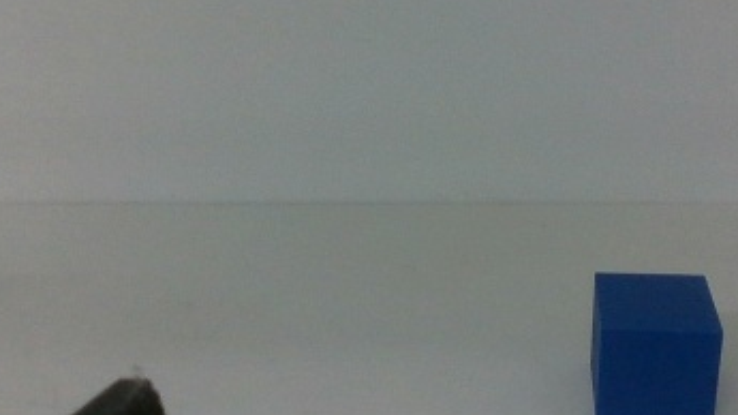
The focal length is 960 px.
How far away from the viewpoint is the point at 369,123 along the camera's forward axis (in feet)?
2.131

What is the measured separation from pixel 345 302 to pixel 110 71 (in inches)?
9.53

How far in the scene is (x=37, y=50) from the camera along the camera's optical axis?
2.145 feet

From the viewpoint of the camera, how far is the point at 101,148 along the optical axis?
678 mm

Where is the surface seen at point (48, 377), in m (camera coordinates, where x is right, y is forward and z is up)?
(-0.160, 0.489, -0.085)

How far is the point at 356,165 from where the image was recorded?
663mm

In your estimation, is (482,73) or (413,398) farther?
(482,73)

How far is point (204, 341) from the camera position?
515mm

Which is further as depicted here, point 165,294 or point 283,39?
point 283,39

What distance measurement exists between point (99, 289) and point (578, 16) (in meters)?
0.338

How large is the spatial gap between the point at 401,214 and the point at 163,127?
0.174 meters

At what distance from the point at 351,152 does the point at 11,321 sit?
24.1 centimetres

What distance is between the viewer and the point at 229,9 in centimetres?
62.8

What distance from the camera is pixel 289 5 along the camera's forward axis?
0.623 metres

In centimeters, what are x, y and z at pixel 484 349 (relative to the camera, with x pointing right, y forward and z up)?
(5.9, 49.2, -7.3)

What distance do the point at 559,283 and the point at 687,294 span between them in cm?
12.4

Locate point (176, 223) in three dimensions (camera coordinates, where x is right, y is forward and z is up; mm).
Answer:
(-130, 656, -11)

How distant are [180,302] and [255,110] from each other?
0.160 meters

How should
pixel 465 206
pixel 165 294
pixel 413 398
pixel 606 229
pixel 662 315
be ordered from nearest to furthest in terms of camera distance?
1. pixel 662 315
2. pixel 413 398
3. pixel 165 294
4. pixel 606 229
5. pixel 465 206

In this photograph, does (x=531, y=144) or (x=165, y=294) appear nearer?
(x=165, y=294)

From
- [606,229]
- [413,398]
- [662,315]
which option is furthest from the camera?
[606,229]

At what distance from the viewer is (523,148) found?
64.5 centimetres

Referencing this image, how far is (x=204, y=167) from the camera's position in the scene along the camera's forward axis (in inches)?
26.59
